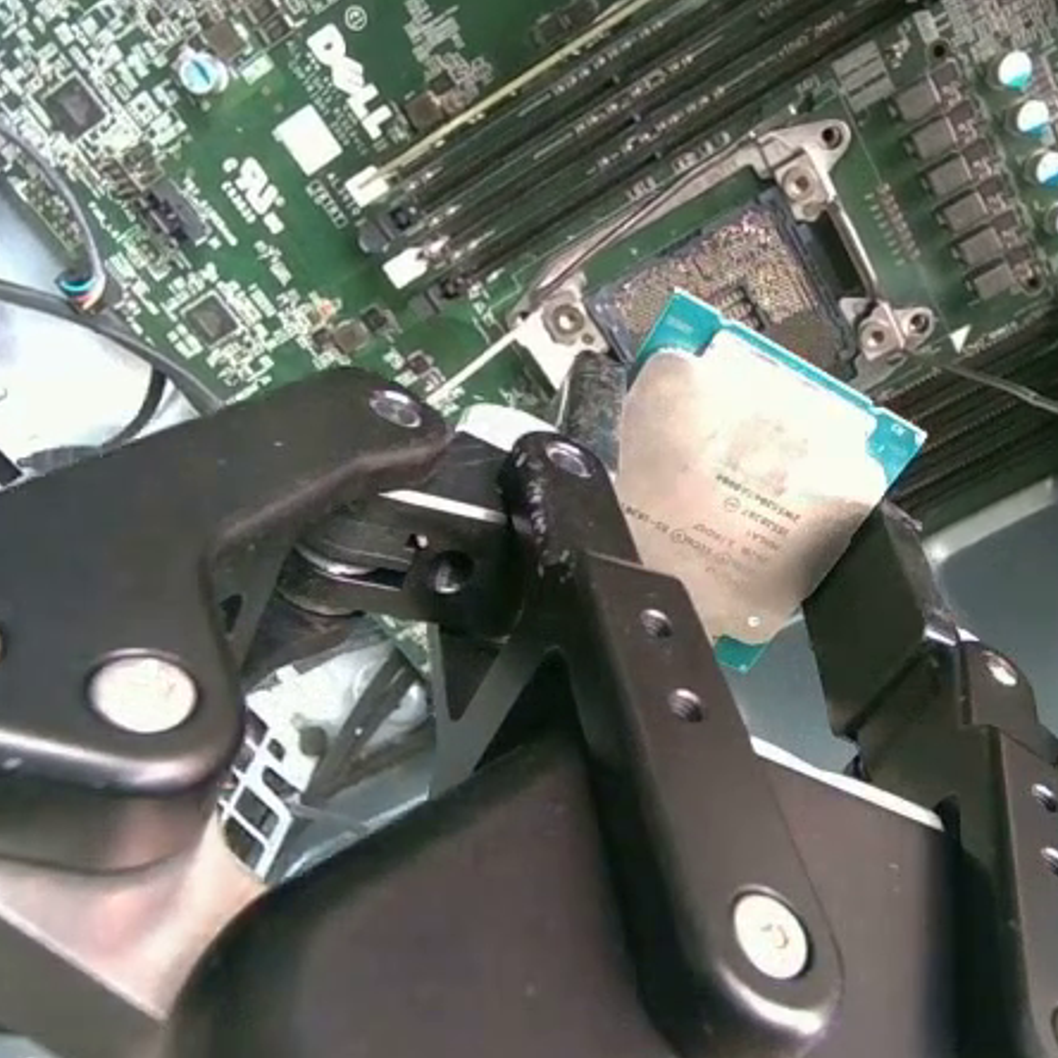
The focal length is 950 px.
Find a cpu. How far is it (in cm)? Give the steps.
Location: (749, 496)
Edges: (620, 424), (840, 557)
Size in the image = √((840 - 620)² + (557 - 424)²) = 257 px
True size ≈ 3.9 cm
Depth = focal length · true size / size in the image = 950 · 3.9 / 257 = 14.4 cm
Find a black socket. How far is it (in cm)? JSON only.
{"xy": [735, 287], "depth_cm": 25.4}
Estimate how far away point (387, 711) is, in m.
0.333
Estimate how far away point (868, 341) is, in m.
0.260
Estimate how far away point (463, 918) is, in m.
0.061
